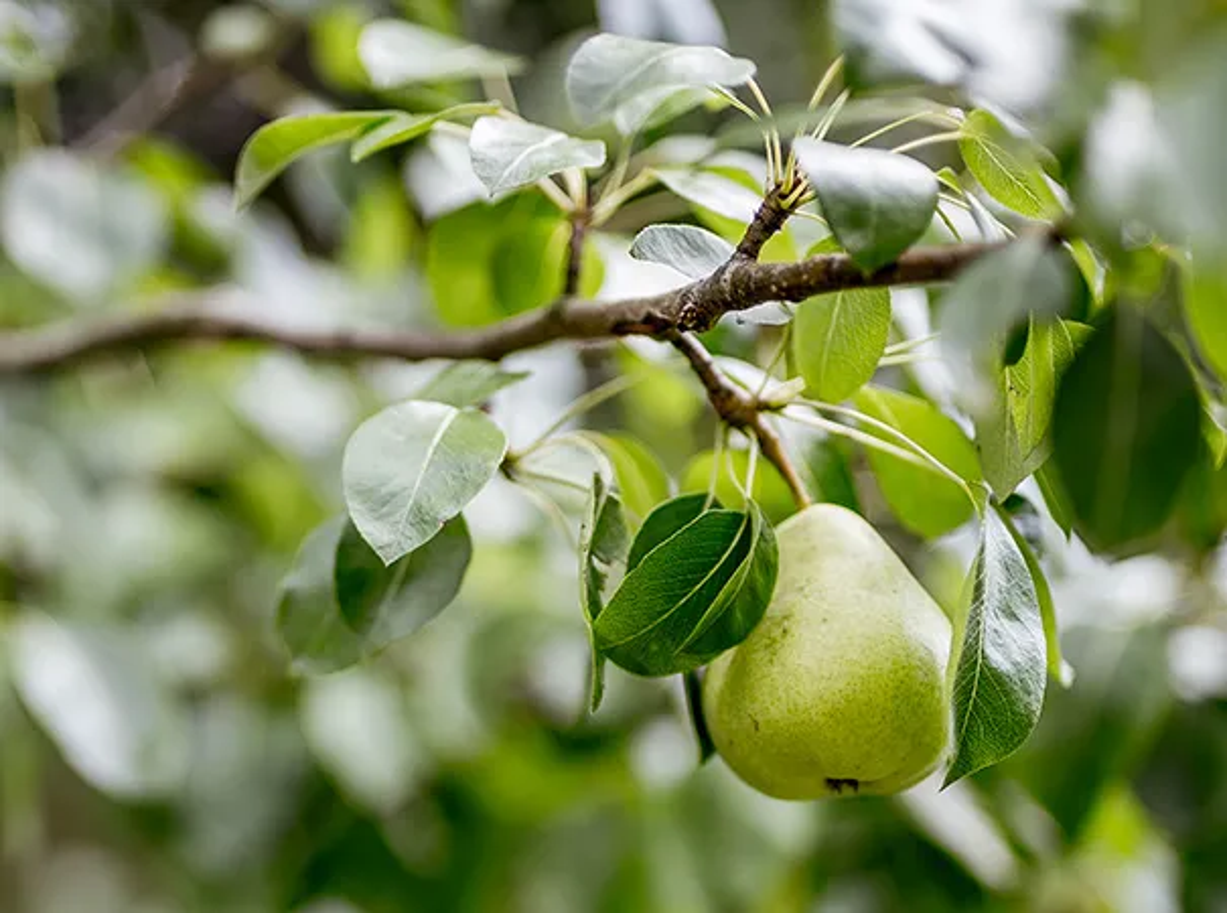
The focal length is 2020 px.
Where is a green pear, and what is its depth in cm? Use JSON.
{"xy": [834, 670], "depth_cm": 54.2}
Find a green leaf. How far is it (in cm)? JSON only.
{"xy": [996, 656], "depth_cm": 52.7}
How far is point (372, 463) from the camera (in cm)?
53.8
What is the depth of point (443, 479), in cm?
53.5
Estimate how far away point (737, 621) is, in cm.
54.5
